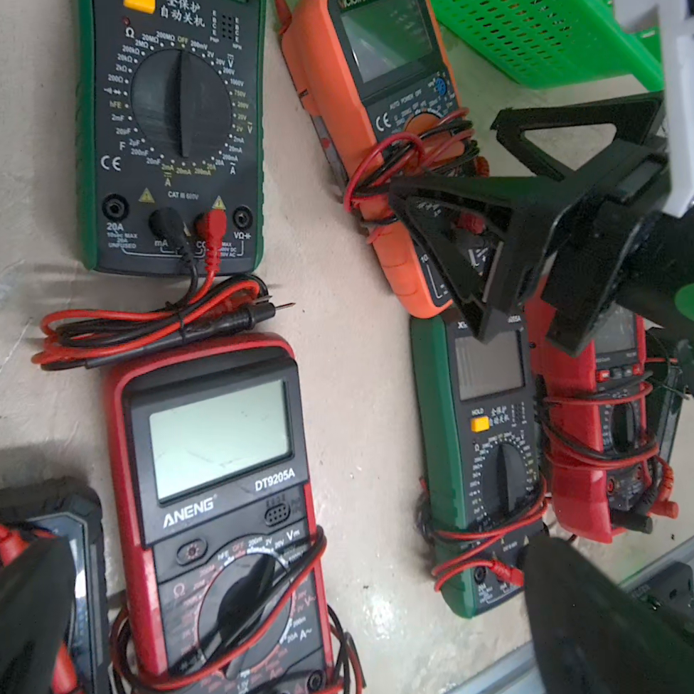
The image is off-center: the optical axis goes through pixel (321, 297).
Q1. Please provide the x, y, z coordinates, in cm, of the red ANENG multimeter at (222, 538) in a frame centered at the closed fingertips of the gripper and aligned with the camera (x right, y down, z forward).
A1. [-3.3, 4.7, 10.4]

